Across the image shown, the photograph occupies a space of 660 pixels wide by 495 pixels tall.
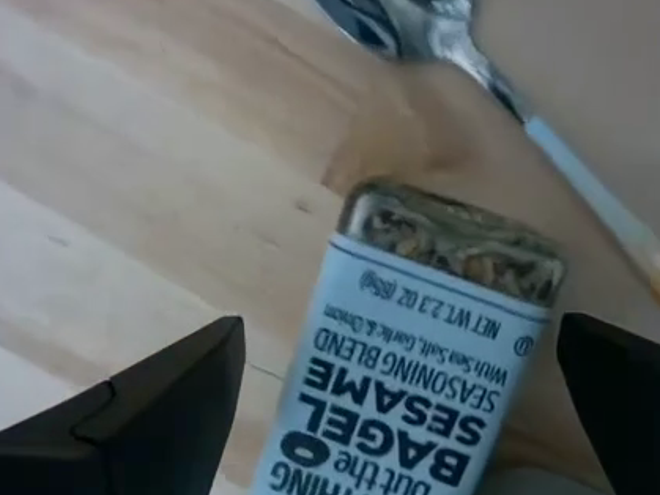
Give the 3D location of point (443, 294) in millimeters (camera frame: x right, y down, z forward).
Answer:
(20, 8, 89)

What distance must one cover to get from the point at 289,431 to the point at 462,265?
0.046m

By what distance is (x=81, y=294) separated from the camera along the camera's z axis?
150 mm

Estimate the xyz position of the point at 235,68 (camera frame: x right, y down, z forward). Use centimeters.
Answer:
(-2.4, -4.6, 13.1)

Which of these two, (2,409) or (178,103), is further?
(2,409)

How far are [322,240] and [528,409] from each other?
71mm

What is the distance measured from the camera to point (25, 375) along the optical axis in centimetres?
15.8

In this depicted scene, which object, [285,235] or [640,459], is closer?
[640,459]

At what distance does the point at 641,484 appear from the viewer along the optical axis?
78mm

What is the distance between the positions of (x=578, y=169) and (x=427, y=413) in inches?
2.75

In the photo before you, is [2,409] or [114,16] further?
[2,409]

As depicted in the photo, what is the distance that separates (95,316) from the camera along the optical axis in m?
0.150

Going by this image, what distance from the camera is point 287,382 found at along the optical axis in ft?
0.325

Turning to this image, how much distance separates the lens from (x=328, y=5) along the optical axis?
116mm

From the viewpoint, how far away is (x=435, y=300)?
0.090 m

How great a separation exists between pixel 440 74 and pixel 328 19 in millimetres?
31

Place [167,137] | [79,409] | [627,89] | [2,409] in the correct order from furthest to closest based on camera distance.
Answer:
[2,409]
[167,137]
[627,89]
[79,409]

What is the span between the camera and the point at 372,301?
92mm

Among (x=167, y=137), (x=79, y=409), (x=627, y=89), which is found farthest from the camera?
(x=167, y=137)

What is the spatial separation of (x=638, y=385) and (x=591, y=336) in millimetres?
14

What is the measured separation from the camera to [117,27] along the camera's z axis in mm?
135

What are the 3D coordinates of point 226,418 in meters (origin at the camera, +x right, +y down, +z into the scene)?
(-0.020, 0.032, 0.098)
